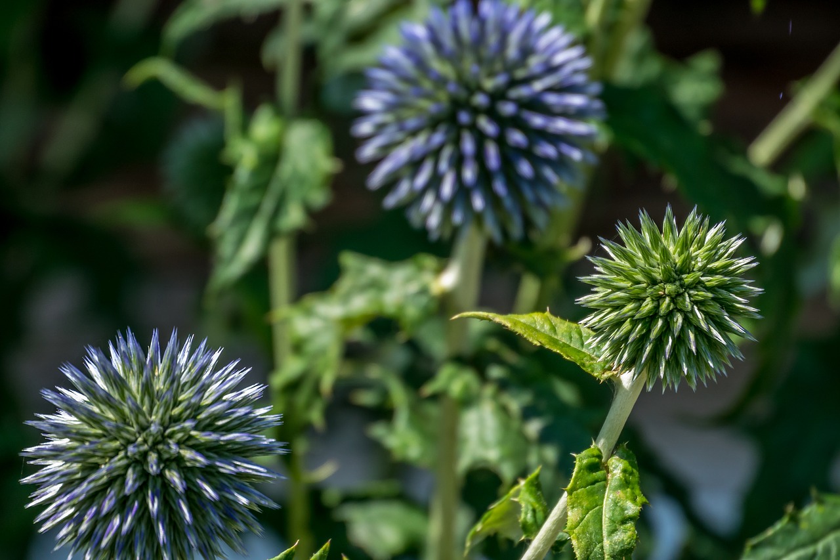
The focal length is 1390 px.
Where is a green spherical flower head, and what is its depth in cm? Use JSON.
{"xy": [671, 299], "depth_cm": 24.2}
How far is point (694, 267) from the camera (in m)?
0.240
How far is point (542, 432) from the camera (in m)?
0.349
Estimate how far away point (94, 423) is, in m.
0.255
